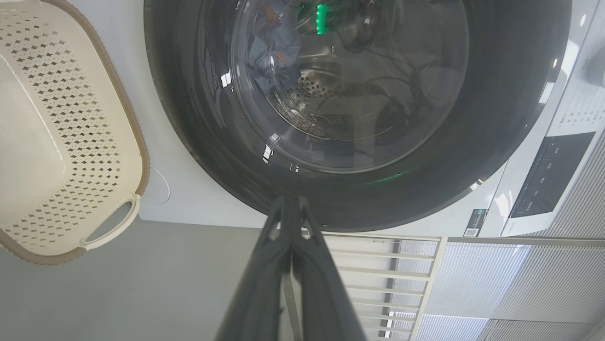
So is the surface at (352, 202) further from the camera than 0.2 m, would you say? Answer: yep
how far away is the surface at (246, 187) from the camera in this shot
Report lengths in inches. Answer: About 15.3 in.
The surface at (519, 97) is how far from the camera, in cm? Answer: Looks like 27.8 cm.
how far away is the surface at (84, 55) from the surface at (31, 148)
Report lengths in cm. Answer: Somewhere around 16.5 cm.
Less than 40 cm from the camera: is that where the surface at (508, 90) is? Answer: yep
